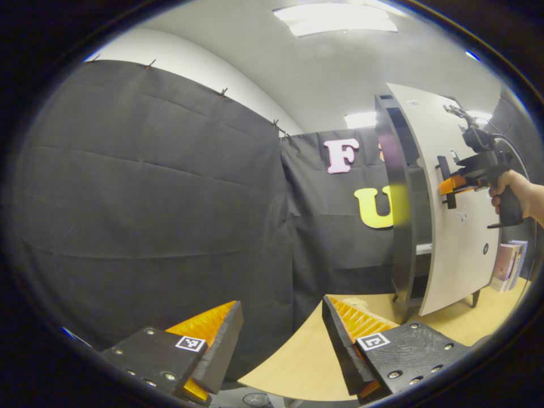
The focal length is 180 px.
Between the spot at (156,284) and the spot at (378,293), the one lying at greater depth is the spot at (378,293).
Between the spot at (347,266) and the spot at (255,307), the more distant from the lens is the spot at (347,266).
In this image, the depth of the spot at (304,175) is roughly 1446 mm.
The z-distance from the camera to the spot at (354,98) is 2369 mm.
The depth at the spot at (252,323) is 887 mm.
